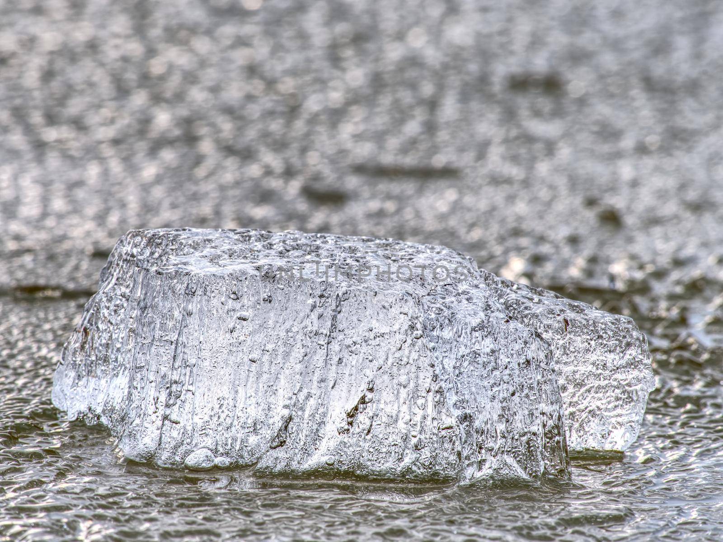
Question: What depth does the camera see the melting ice chunk at? Answer in centimetres. Just the number.
Answer: 59.1

Question: I'd like the real length of the melting ice chunk, please. Answer in centimetres. Just the number.
Answer: 26.0

